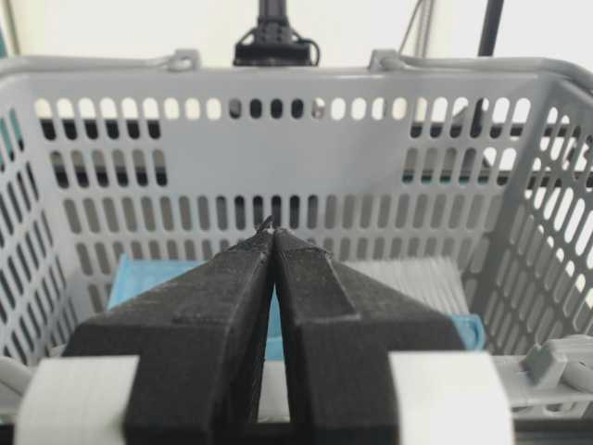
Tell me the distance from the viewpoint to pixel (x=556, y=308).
0.434 m
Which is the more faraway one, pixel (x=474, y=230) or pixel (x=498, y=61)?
Pixel (x=474, y=230)
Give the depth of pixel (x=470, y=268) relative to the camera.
0.554 m
